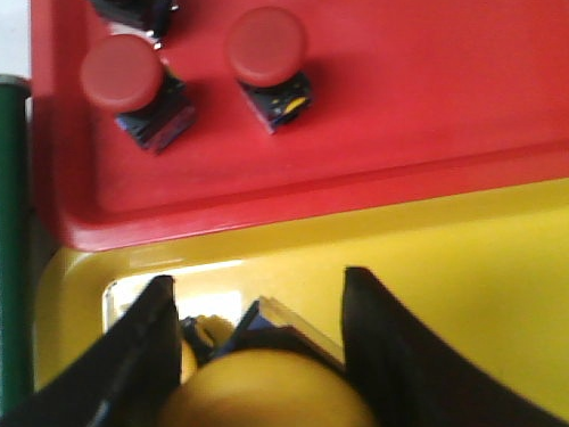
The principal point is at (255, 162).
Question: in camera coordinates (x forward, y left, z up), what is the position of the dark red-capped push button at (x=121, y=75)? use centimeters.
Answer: (25.6, 6.2, 3.9)

